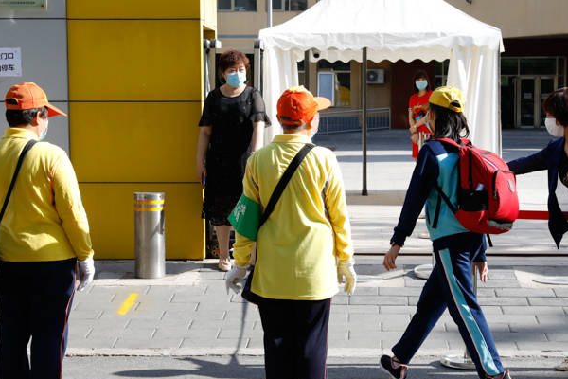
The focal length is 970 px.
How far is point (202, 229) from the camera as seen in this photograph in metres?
9.38

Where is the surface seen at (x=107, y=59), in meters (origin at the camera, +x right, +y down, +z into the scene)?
(-1.68, -1.24, 9.32)

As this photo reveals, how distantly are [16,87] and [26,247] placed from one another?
2.71ft

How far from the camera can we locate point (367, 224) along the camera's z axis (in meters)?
12.0

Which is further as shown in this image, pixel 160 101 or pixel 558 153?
pixel 160 101

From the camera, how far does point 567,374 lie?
5.86m

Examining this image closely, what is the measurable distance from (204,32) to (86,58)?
51.9 inches

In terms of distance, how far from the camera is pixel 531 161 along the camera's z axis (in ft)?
19.1

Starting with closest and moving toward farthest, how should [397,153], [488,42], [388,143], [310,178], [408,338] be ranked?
[310,178]
[408,338]
[488,42]
[397,153]
[388,143]

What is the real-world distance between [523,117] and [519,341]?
36.9 meters

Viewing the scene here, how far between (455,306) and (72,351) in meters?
2.66

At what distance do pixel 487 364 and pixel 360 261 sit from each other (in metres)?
4.17

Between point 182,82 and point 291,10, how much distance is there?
1378 inches

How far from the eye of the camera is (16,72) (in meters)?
9.31

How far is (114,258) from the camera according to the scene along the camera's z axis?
9.47 m

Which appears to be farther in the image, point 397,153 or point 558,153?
point 397,153

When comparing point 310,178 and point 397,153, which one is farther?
point 397,153

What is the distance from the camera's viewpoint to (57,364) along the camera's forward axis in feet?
16.0

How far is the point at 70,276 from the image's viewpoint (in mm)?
4921

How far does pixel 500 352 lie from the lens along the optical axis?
6341mm

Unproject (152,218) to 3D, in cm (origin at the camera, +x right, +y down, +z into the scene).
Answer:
(-117, 26, 873)

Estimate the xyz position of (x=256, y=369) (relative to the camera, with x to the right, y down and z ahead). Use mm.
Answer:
(-176, 1132, 6098)

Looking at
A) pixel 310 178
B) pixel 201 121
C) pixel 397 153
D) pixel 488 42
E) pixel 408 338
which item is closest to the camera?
pixel 310 178
